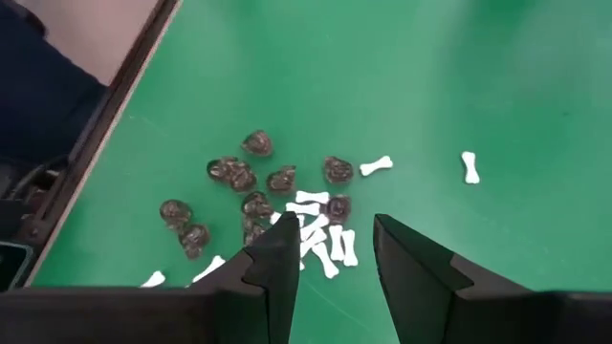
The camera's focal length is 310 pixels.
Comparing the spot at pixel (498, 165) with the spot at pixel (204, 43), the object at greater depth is the spot at pixel (204, 43).
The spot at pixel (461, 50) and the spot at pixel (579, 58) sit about 0.100 m from each other.
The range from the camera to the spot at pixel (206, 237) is 0.224 m.
